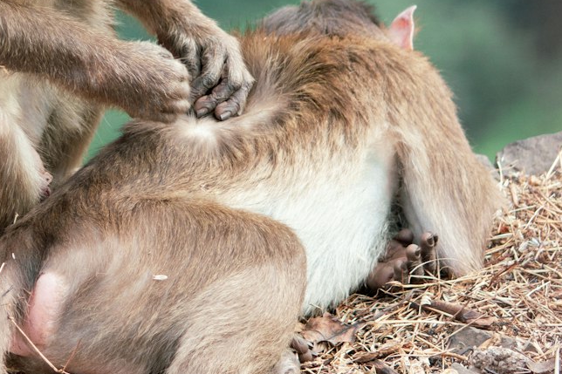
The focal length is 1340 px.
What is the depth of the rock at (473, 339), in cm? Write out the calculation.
Edges: (449, 351), (485, 330)
True size ≈ 14.1 cm
Apparent size = sqrt((485 - 449)^2 + (351 - 330)^2) = 42 px
Depth = focal length * true size / apparent size = 1340 * 14.1 / 42 = 449.9 cm
